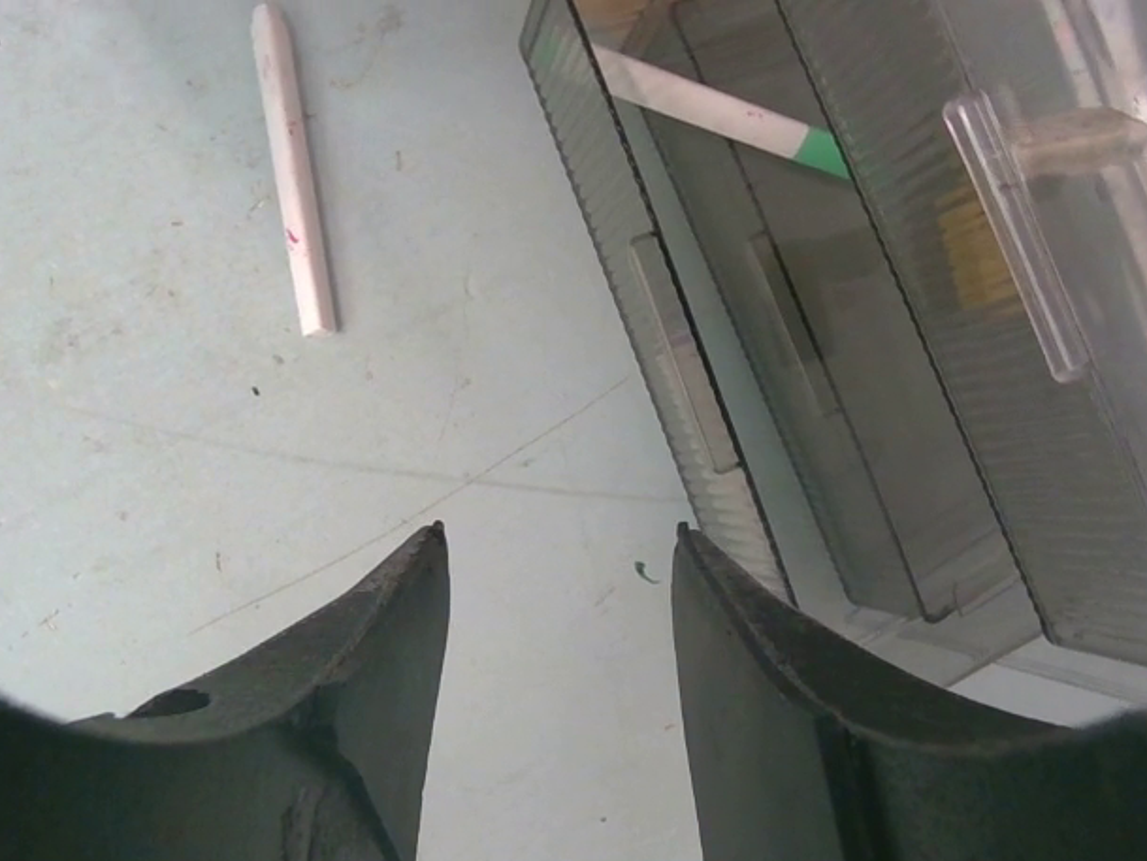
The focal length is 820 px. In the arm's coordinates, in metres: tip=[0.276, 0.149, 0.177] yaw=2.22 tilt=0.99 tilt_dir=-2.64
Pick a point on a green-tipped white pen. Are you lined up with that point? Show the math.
Green-tipped white pen: pixel (646, 85)
Going straight down, the gripper lands at: (462, 531)
Gap right in the picture ≈ 0.050 m
Gap up in the picture ≈ 0.145 m
Picture right, in the arm's axes = (cos(yaw), sin(yaw)) = (cos(2.22), sin(2.22)) = (-0.605, 0.797)
Picture up, in the arm's axes = (-sin(yaw), cos(yaw)) = (-0.797, -0.605)
Move = gap right × picture right + gap up × picture up = 0.050 × (-0.605, 0.797) + 0.145 × (-0.797, -0.605) = (-0.146, -0.048) m
New position = tip + move = (0.276, 0.149) + (-0.146, -0.048) = (0.130, 0.101) m
Distance to move = √((-0.146)² + (-0.048)²) = 0.154 m
Lined up (within 0.02 m)? 0.154 ≥ 0.02, so no
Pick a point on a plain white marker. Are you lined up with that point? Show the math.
Plain white marker: pixel (292, 187)
Going straight down, the gripper lands at: (462, 531)
Gap right in the picture ≈ -0.065 m
Gap up in the picture ≈ 0.125 m
Picture right, in the arm's axes = (cos(yaw), sin(yaw)) = (cos(2.22), sin(2.22)) = (-0.605, 0.797)
Picture up, in the arm's axes = (-sin(yaw), cos(yaw)) = (-0.797, -0.605)
Move = gap right × picture right + gap up × picture up = -0.065 × (-0.605, 0.797) + 0.125 × (-0.797, -0.605) = (-0.060, -0.127) m
New position = tip + move = (0.276, 0.149) + (-0.060, -0.127) = (0.216, 0.022) m
Distance to move = √((-0.060)² + (-0.127)²) = 0.140 m
Lined up (within 0.02 m)? 0.140 ≥ 0.02, so no
